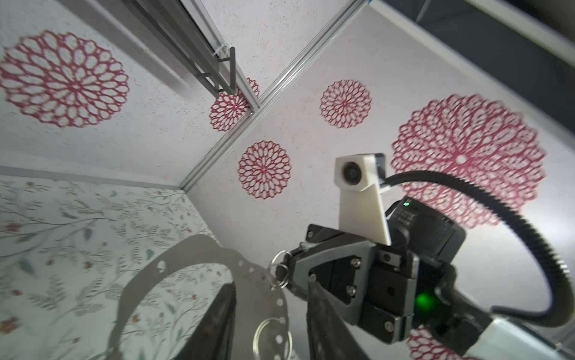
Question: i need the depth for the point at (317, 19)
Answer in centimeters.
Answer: 66.4 cm

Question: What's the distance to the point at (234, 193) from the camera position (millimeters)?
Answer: 786 mm

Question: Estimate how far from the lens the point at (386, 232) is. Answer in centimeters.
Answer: 19.1 cm

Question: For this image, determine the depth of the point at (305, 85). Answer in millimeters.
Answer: 754 mm

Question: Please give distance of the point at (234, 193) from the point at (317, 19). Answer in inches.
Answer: 25.0 in

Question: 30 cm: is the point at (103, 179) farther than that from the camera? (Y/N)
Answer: Y

